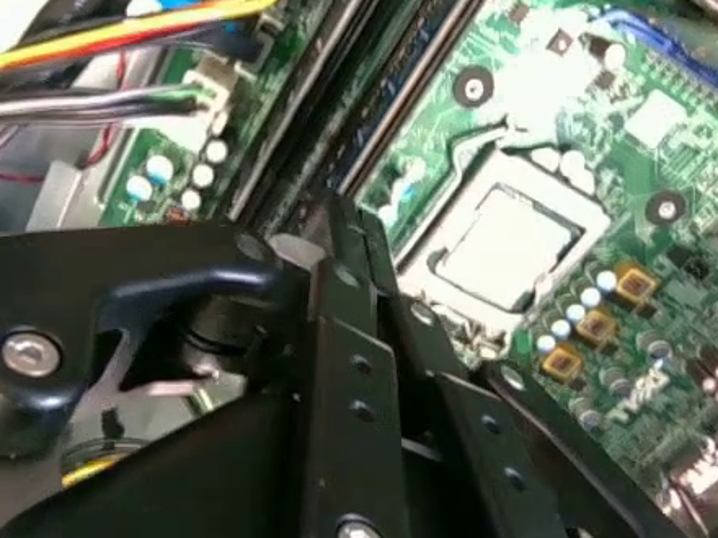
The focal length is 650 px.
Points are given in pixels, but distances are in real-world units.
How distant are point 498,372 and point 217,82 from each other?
0.102m

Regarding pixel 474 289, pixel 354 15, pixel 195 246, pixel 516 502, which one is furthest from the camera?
pixel 474 289

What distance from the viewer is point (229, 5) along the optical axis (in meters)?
0.141

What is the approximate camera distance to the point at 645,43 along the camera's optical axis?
0.188 m

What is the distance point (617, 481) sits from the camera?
11.0 centimetres

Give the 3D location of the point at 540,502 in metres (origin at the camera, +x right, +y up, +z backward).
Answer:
(0.023, -0.030, -0.086)

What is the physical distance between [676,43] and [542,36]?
0.033 meters

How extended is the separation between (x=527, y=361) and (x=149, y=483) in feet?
0.629

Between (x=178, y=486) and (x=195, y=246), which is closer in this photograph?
(x=178, y=486)

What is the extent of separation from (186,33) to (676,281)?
17.8 cm

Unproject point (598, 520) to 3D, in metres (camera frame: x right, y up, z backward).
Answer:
(0.037, -0.040, -0.105)

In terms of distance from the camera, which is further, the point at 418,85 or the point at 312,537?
the point at 418,85

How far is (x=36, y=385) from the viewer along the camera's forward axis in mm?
66

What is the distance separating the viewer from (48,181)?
204 millimetres

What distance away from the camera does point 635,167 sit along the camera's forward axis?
0.677 ft

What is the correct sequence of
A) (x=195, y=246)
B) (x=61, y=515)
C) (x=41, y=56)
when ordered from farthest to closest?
(x=41, y=56) > (x=195, y=246) > (x=61, y=515)

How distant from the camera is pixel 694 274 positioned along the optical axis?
0.218 metres

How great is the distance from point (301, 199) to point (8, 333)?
134 millimetres

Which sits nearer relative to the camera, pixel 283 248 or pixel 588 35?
pixel 283 248

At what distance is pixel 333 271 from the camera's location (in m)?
0.128

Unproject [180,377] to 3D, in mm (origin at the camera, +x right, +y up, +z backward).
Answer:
(-31, -19, -109)

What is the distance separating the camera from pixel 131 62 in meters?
0.186

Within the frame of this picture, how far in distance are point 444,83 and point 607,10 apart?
4.5 centimetres
